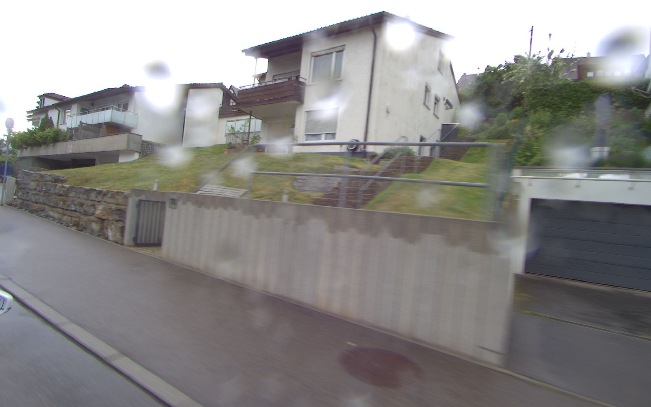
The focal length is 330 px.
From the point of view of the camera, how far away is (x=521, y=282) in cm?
816

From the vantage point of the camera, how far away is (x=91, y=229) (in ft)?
28.7

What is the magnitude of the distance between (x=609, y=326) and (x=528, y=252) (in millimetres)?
5075

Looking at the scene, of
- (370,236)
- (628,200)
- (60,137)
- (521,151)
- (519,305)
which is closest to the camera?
(370,236)

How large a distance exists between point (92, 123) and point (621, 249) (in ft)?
109

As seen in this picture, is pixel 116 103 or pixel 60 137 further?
pixel 116 103

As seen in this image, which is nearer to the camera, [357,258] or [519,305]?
[357,258]

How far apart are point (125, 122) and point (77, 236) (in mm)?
21513

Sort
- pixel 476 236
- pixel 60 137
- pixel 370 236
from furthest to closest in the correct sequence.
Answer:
pixel 60 137
pixel 370 236
pixel 476 236

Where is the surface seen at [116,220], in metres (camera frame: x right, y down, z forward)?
(-5.08, 0.19, 8.06)

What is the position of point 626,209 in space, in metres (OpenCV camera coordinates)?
(7.85, -0.07, 8.76)

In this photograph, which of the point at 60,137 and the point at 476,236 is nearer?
the point at 476,236

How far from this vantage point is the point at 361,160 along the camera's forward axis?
12.2 metres

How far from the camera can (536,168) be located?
9.57 m

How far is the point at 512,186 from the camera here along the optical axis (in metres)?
8.82

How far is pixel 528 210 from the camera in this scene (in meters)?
9.62

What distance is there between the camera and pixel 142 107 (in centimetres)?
2738

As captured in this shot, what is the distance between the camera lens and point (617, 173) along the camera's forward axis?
8.60 m

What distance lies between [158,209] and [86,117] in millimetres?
26171

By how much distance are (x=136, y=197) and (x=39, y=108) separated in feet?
169

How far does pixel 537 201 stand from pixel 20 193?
725 inches

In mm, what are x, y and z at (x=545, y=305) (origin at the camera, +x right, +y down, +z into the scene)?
(3958, 1621, 6058)

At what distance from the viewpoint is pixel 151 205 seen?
792cm
